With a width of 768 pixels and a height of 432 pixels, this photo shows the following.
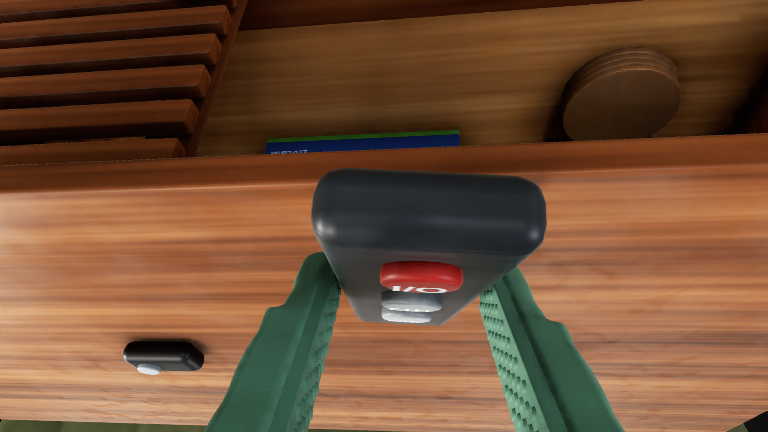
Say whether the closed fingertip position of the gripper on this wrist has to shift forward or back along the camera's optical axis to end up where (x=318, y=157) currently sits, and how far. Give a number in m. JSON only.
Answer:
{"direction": "forward", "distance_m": 0.075}

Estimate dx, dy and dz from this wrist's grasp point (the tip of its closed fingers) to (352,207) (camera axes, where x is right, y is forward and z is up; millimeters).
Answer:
(-14, -73, 22)

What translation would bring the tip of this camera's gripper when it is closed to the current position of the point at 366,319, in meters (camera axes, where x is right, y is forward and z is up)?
(-0.016, 0.061, -0.025)

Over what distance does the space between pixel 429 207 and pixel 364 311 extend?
0.11m

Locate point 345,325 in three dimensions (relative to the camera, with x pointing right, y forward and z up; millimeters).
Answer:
(-28, 375, -79)

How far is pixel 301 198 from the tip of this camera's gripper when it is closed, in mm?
96

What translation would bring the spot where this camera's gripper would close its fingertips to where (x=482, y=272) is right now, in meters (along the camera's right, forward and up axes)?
(0.013, -0.055, 0.009)

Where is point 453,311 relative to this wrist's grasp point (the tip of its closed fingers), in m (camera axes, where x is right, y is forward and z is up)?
(0.016, 0.016, -0.013)

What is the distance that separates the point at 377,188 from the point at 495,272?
35 millimetres

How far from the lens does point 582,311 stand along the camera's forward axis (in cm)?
33.3

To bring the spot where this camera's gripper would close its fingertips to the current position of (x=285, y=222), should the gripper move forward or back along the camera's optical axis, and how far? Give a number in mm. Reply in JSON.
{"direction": "forward", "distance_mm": 96}

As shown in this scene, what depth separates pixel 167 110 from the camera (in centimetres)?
28.8

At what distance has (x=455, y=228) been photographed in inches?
3.66

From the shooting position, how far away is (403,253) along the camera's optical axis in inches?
3.87

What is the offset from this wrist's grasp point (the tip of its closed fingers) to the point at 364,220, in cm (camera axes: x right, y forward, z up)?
(-1.2, -7.4, 2.0)

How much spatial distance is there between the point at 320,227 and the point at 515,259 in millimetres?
38

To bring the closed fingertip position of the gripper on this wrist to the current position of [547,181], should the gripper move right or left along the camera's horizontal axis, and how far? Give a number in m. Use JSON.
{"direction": "right", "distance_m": 0.062}

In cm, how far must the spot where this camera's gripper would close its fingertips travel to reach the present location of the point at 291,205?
10.2

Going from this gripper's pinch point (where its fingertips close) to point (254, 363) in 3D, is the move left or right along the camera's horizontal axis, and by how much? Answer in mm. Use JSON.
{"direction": "left", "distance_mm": 35}

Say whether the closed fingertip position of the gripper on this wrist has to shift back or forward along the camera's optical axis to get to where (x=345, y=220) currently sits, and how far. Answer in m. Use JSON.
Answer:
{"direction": "back", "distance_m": 0.073}
